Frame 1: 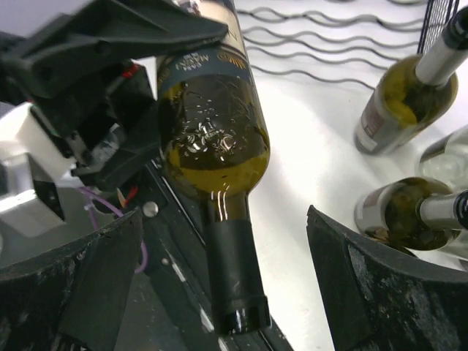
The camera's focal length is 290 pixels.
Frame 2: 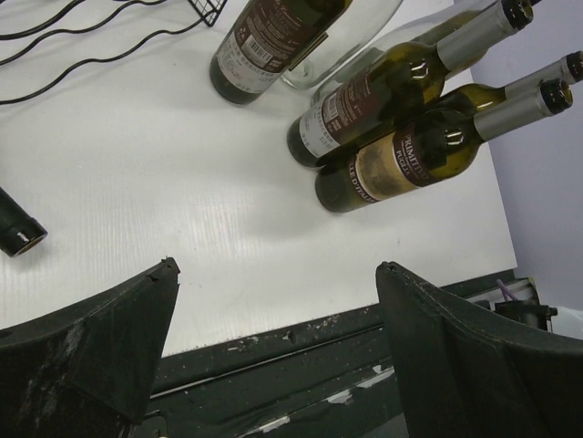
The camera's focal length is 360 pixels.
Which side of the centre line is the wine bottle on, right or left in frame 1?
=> Right.
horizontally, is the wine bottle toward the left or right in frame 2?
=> Right.
